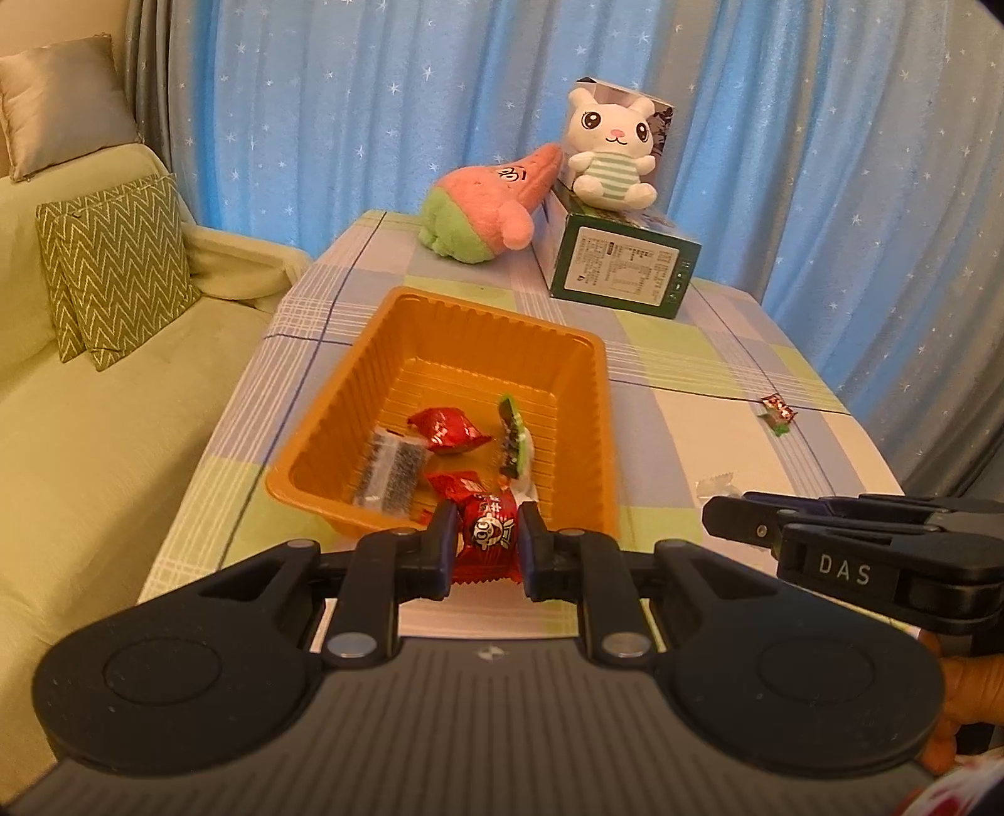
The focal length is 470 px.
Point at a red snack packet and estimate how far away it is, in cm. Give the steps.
Location: (447, 429)
Endpoints: (423, 410), (468, 451)
Apparent size = √((468 − 423)² + (451 − 410)²) = 61 px
Real size ≈ 5.0 cm
Distance from the camera = focal length × real size / apparent size = 470 × 5.0 / 61 = 38.5 cm
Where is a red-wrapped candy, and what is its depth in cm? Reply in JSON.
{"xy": [489, 556], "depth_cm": 13.7}
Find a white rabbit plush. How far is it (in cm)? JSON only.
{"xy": [612, 137], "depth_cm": 54.4}
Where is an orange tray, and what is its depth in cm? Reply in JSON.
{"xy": [427, 349], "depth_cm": 46.6}
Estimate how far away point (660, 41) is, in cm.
63.8
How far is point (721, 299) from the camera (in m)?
0.800
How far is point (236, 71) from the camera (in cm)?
86.4
